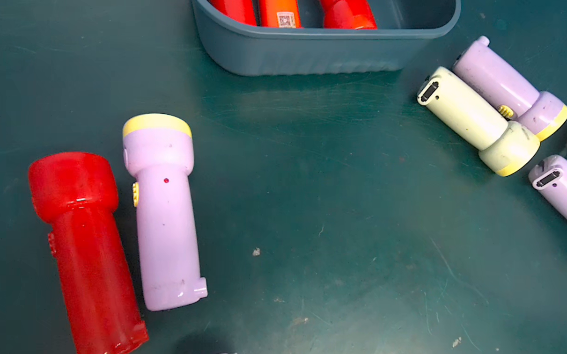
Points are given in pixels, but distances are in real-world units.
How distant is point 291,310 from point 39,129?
0.220 meters

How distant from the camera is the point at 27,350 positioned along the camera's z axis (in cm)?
19.6

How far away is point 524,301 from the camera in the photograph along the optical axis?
27.7 centimetres

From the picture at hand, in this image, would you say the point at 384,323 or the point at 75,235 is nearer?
the point at 75,235

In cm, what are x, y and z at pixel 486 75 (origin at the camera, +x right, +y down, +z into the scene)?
(21.1, -9.8, 31.9)

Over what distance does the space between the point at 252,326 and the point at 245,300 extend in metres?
0.017

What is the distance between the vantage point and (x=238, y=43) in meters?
0.237

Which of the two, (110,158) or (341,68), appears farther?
(341,68)

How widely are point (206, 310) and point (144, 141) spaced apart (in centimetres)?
11.5

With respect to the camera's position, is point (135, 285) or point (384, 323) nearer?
point (135, 285)

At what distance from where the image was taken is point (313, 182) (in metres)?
0.268

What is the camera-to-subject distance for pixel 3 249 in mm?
210

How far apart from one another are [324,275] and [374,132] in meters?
0.135

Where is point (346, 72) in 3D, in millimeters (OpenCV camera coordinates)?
(62, -94, 309)

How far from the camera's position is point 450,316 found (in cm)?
25.7

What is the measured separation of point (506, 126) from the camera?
0.952 feet

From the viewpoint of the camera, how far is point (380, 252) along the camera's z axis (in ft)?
0.857

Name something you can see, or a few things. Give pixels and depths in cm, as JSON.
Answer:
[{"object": "loose red flashlight", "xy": [84, 256], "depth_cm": 18.5}, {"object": "yellow-ringed lilac flashlight", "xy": [163, 213], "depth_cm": 20.0}]
